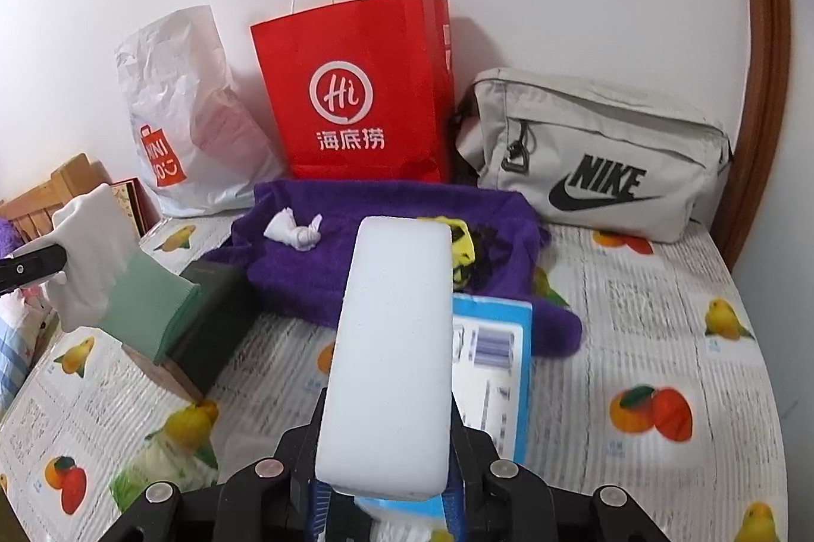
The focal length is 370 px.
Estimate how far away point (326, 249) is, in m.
0.416
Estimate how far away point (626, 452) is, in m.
0.213
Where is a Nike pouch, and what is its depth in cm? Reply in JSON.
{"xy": [598, 155], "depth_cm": 33.3}
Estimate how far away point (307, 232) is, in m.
0.408
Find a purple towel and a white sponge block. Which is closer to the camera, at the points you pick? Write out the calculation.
Purple towel: pixel (318, 273), depth ~ 38.6 cm
White sponge block: pixel (387, 412), depth ~ 8.0 cm
Compare the depths: 8.0 < 38.6
Answer: white sponge block
